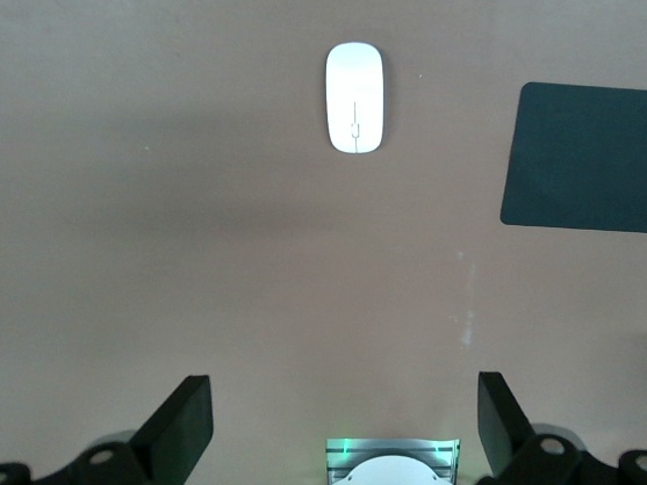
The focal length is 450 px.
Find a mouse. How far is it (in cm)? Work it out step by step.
Pixel: (354, 78)
Edge pixels: (352, 42), (358, 152)
Apparent size = sqrt((358 - 352)^2 + (152 - 42)^2) = 110 px
Actual size ≈ 11.2 cm
Depth = focal length * actual size / apparent size = 450 * 11.2 / 110 = 45.8 cm
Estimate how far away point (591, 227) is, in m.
0.529
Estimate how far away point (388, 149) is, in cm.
49.6
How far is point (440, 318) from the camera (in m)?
0.574
